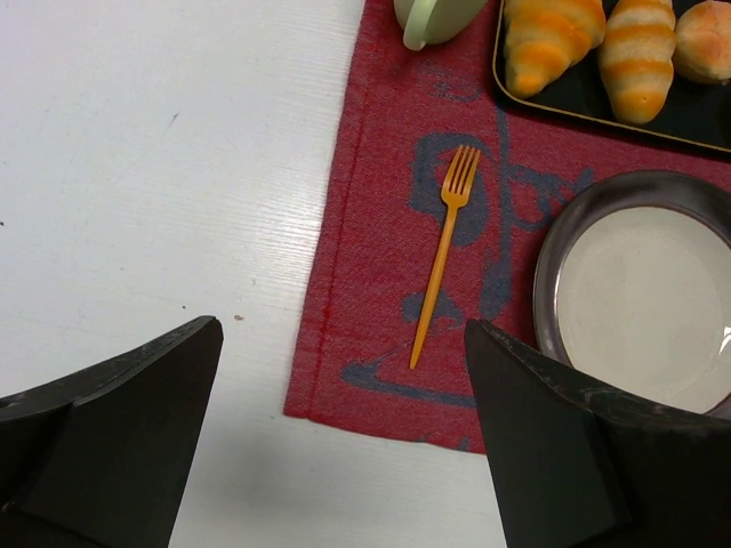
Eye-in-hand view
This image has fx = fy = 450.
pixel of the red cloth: (377,228)
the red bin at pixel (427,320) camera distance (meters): Not in the image
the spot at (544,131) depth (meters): 0.374
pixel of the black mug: No black mug visible
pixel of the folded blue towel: Not in the image
